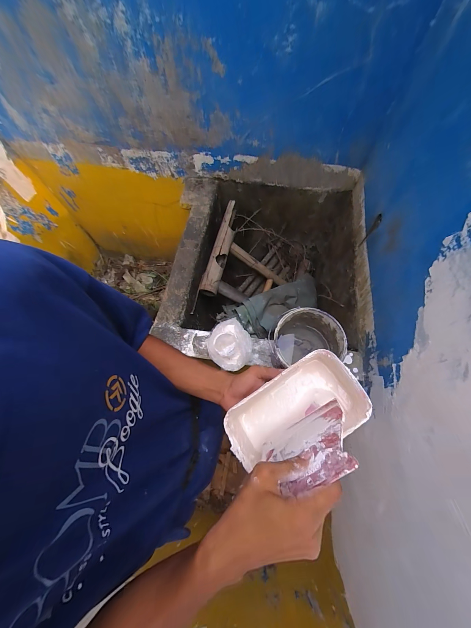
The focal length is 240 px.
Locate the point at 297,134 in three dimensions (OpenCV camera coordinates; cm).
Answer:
(25.8, -72.6, 96.1)

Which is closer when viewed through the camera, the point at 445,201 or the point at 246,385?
the point at 246,385

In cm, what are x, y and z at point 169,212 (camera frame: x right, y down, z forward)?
(-39.4, -61.2, 146.2)

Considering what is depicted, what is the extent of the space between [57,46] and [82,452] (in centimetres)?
121.7

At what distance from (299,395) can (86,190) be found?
5.119 ft

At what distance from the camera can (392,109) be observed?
807 millimetres

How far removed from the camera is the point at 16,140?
3.729 ft

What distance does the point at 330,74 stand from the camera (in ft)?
2.547

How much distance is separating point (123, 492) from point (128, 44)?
1.173m

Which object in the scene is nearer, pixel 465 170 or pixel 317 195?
pixel 465 170

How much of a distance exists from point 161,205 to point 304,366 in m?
1.344

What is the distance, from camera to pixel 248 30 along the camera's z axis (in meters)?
0.681

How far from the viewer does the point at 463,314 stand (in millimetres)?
396

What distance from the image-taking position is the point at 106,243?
175.9 centimetres

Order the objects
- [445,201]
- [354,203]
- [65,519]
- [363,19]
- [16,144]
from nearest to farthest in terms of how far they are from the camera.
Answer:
[65,519] < [445,201] < [363,19] < [354,203] < [16,144]

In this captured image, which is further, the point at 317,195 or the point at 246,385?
the point at 317,195

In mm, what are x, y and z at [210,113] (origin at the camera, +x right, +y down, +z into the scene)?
(-89, -748, 897)

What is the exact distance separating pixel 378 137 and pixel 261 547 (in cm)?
122.5

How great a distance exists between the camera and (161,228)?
5.302 feet

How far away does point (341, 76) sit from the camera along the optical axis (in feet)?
2.540

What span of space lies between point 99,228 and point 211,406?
1.560 metres

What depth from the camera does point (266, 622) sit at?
0.617 metres

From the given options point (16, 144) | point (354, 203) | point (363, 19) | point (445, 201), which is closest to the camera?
point (445, 201)
